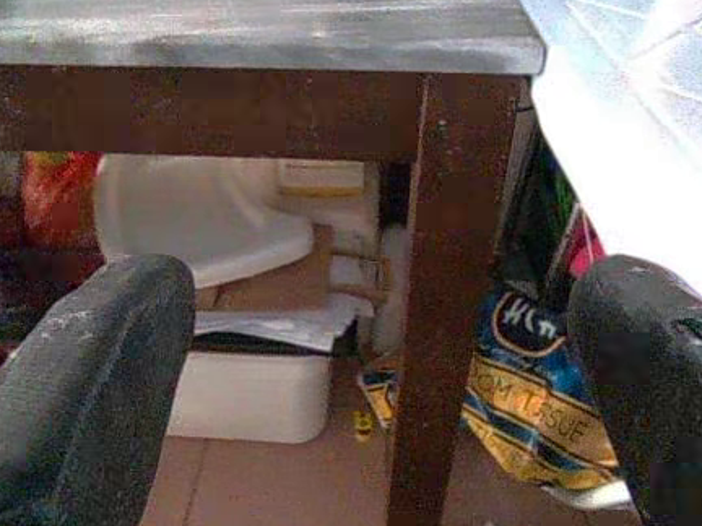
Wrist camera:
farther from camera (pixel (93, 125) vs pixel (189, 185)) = pixel (189, 185)
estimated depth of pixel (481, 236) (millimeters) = 483
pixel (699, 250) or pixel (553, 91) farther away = pixel (553, 91)
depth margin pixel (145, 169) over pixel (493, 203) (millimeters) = 598
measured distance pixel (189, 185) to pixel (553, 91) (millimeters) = 756
